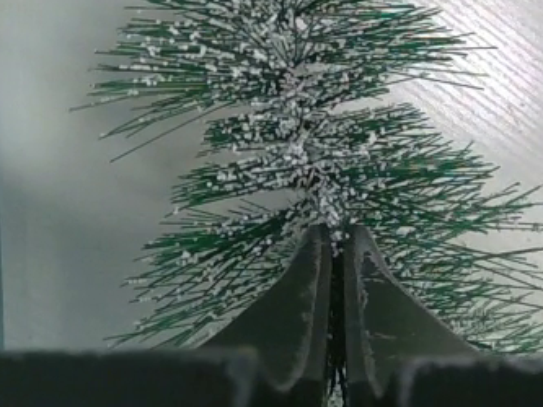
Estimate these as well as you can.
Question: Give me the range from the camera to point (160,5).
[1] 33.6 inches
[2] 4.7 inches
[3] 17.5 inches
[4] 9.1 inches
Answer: 4

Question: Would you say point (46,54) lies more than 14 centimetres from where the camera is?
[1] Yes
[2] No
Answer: 1

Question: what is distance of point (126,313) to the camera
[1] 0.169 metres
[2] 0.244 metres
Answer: 2

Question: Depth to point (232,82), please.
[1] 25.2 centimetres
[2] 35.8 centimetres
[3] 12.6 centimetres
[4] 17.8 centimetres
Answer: 4

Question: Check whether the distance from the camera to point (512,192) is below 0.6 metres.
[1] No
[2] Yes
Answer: 2

